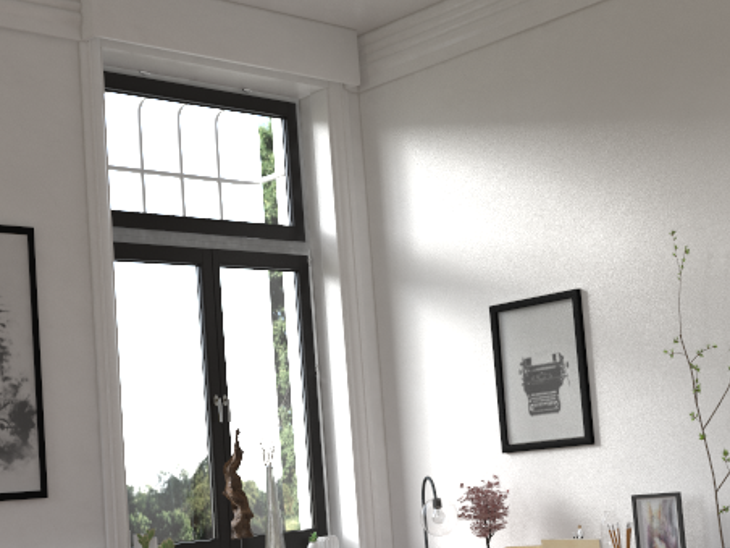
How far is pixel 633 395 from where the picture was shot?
7140 mm

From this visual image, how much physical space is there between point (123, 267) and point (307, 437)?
153 centimetres

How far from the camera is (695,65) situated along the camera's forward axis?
6.96m

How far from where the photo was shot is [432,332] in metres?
8.25

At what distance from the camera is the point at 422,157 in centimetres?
837

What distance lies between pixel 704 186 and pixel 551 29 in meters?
1.35

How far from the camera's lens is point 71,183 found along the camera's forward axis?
290 inches

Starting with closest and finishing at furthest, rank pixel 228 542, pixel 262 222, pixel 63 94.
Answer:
pixel 63 94 → pixel 228 542 → pixel 262 222

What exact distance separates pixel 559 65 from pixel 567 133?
374 millimetres

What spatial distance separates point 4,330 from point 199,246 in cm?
149

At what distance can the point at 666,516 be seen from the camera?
6.73 metres

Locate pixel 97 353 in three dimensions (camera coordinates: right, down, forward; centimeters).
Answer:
(-134, 40, 729)

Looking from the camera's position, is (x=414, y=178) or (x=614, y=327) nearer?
(x=614, y=327)

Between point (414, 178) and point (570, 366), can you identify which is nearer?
point (570, 366)

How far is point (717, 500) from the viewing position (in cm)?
673

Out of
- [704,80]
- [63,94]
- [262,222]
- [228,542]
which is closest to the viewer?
[704,80]

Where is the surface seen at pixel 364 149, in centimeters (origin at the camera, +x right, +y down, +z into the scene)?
(0, -75, 876)

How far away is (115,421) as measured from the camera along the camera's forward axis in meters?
7.28

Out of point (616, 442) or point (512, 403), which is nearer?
point (616, 442)

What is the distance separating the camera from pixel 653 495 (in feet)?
22.3

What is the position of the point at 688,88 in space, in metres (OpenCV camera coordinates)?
(1.59, -0.91, 6.99)

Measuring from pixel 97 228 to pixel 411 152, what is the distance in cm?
200

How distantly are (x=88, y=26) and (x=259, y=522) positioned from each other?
113 inches
